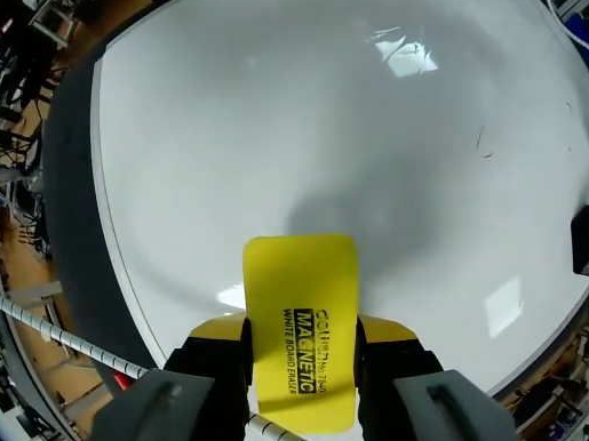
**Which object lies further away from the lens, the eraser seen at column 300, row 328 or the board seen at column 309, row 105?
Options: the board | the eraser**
the board

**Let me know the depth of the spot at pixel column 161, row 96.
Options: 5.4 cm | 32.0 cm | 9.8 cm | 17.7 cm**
17.7 cm

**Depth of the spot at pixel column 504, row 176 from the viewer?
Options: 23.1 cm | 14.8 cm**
14.8 cm

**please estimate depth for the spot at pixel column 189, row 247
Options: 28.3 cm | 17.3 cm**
17.3 cm

